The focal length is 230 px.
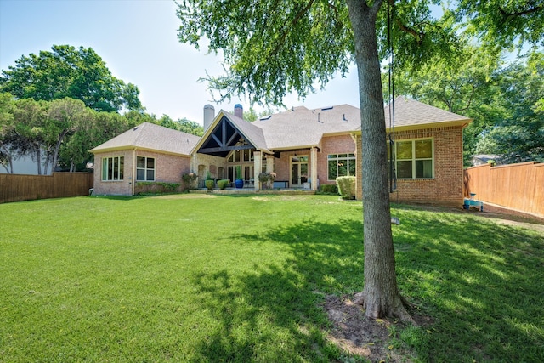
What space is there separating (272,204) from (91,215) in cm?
727

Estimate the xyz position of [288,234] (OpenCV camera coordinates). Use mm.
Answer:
(436, 1387, 6039)

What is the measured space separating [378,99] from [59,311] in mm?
4503

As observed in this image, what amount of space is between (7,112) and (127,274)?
943 inches

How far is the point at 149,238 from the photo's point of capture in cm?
563

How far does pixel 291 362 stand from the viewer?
1957mm

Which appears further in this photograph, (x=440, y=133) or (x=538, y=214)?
(x=440, y=133)

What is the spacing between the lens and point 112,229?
648 centimetres

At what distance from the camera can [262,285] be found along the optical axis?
330 cm

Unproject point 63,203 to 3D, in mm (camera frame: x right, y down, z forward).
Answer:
(-11037, 1169, 12141)

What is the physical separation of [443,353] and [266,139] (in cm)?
1900

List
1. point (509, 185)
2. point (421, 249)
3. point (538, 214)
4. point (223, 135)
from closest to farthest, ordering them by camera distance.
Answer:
point (421, 249) < point (538, 214) < point (509, 185) < point (223, 135)

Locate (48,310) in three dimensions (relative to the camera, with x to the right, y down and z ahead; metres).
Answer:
(-2.58, 1.49, 2.65)

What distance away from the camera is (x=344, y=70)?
835 centimetres

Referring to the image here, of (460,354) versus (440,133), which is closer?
(460,354)

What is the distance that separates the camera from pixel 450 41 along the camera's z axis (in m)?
7.36

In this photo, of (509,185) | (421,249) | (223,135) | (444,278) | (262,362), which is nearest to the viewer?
(262,362)

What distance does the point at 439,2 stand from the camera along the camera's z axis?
707 centimetres

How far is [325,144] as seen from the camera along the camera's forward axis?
1878cm

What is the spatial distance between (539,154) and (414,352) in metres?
21.7

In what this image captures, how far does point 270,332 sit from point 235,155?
71.1 ft

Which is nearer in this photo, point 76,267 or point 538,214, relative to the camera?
point 76,267

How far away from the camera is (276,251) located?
15.6 ft
